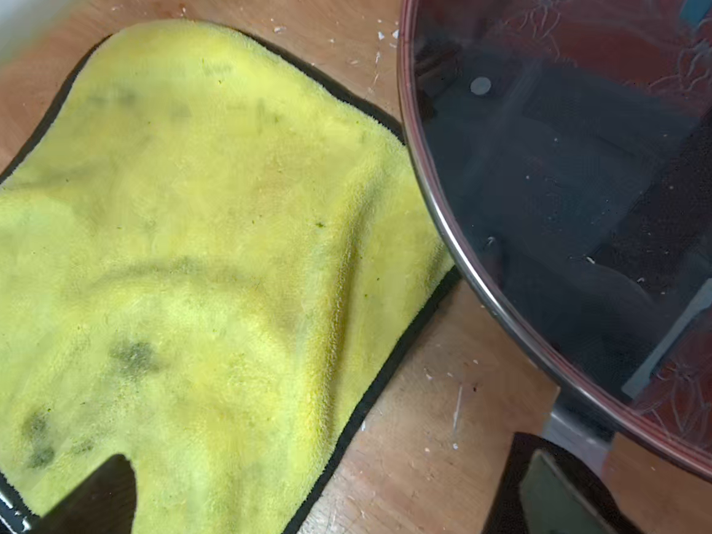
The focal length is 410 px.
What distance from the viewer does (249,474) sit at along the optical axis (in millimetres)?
229

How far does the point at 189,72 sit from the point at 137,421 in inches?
8.26

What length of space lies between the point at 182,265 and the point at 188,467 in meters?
0.11

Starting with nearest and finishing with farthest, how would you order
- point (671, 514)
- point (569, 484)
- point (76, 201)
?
point (569, 484)
point (671, 514)
point (76, 201)

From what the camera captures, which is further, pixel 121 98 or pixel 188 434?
pixel 121 98

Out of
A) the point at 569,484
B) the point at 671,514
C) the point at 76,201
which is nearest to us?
the point at 569,484

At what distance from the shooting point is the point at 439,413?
23.2cm

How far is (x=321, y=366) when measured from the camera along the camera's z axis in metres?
0.23

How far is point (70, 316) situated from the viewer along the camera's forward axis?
0.25m

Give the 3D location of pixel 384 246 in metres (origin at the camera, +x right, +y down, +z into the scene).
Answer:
(0.016, -0.012, 0.246)

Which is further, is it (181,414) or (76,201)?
(76,201)

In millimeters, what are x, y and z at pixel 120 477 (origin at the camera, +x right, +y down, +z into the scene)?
(-50, 41, 86)

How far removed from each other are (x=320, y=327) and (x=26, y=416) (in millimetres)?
183

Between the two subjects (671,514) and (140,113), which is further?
(140,113)

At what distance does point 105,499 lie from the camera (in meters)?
0.08

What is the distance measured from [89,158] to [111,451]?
17.4 cm

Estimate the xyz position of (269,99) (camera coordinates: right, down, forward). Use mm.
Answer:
(-58, -103, 263)

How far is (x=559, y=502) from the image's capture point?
87 millimetres

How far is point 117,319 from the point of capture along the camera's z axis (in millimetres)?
246

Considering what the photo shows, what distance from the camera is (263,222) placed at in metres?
0.25

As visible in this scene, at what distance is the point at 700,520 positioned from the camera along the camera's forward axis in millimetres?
221

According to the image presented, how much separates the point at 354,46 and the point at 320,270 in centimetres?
14.4

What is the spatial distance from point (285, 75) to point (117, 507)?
9.41 inches
